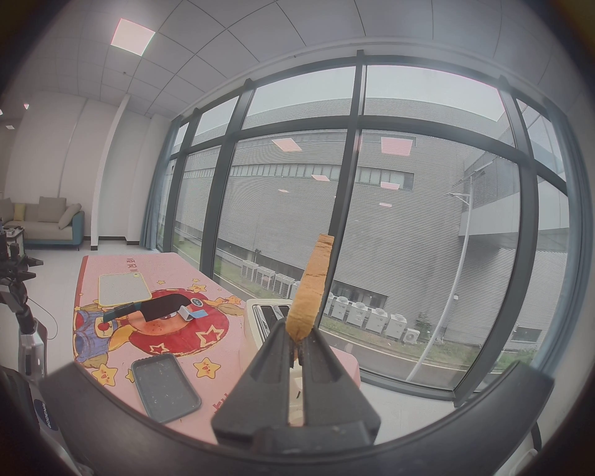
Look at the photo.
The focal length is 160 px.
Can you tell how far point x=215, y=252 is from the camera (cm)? 190.5 centimetres.
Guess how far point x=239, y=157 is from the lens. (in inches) Estimated at 68.8 inches.
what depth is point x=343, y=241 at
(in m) I'd estimate 1.148 metres.
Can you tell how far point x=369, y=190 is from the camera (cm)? Point x=369, y=190 sits about 106.5 centimetres away.
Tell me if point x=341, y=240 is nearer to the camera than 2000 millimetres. yes
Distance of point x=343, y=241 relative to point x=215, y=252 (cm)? About 157.5 centimetres, straight-line.
